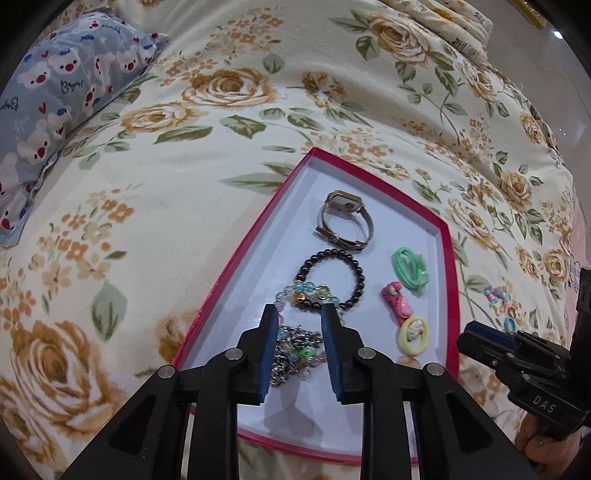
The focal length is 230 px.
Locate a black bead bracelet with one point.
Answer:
(332, 277)

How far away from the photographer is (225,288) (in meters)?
0.157

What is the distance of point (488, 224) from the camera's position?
14.74 inches

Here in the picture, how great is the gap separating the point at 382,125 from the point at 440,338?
45.1 cm

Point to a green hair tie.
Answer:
(409,268)

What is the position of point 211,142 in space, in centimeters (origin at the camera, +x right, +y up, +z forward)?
(-12.6, 15.8, 28.2)

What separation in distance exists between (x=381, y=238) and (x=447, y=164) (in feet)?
1.262

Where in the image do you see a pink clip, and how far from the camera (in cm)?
(397,301), 19.3 cm

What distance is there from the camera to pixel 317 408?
5.30 inches

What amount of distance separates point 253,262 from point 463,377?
24.8cm

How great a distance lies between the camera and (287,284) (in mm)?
181

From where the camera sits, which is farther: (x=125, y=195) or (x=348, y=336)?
(x=125, y=195)

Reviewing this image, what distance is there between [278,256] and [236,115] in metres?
0.298

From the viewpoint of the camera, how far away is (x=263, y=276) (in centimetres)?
17.9

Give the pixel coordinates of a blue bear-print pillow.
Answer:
[59, 100]

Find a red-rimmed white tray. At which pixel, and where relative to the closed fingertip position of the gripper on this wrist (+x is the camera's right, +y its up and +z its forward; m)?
(259,225), offset (-0.032, 0.056, 0.048)

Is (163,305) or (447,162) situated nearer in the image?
(163,305)

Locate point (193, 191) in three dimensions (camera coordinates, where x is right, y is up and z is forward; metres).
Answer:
(-0.116, 0.067, 0.224)

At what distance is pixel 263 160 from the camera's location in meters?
0.277

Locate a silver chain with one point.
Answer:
(282, 367)

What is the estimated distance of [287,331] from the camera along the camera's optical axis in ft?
0.512

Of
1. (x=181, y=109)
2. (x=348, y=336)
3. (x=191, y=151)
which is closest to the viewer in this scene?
(x=348, y=336)

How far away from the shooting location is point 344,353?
3.07 inches
